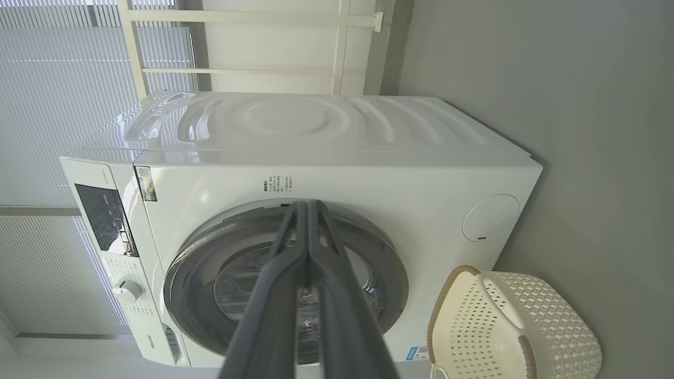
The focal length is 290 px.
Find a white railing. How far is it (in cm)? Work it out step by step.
Position in the image: (343, 20)
Edges: (121, 21), (381, 15)
Size in pixels = sqrt((381 - 121)**2 + (21 - 15)**2) = 260 px
True size ~ 90.3 cm
Distance from the camera = focal length * true size / size in pixels = 290 * 90.3 / 260 = 100.7 cm
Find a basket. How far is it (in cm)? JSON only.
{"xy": [546, 349], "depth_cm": 36.0}
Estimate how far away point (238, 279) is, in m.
0.563
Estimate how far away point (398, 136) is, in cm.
54.4
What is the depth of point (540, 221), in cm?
49.9
